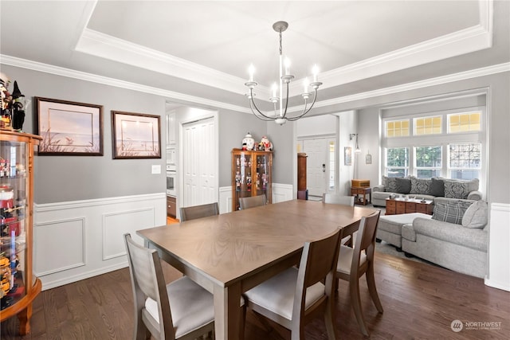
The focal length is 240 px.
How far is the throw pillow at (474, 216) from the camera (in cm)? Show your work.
Edges: (475, 201), (475, 228)
Real span: about 32.3 cm
Span in the image = 228 - 201 = 27 px
Distance = focal length * real span / span in the image = 240 * 32.3 / 27 = 287.1 cm
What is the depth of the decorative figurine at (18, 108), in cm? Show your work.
Edges: (16, 81), (15, 130)
Real span: about 37.2 cm
Span in the image = sqrt((16 - 15)^2 + (130 - 81)^2) = 49 px
Distance = focal length * real span / span in the image = 240 * 37.2 / 49 = 182.2 cm
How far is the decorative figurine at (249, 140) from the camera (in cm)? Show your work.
Edges: (248, 132), (248, 150)
Real span: about 32.6 cm
Span in the image = 150 - 132 = 18 px
Distance = focal length * real span / span in the image = 240 * 32.6 / 18 = 434.7 cm
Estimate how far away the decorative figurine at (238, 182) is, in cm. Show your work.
Edges: (238, 171), (238, 190)
Real span: about 35.4 cm
Span in the image = 190 - 171 = 19 px
Distance = focal length * real span / span in the image = 240 * 35.4 / 19 = 447.2 cm
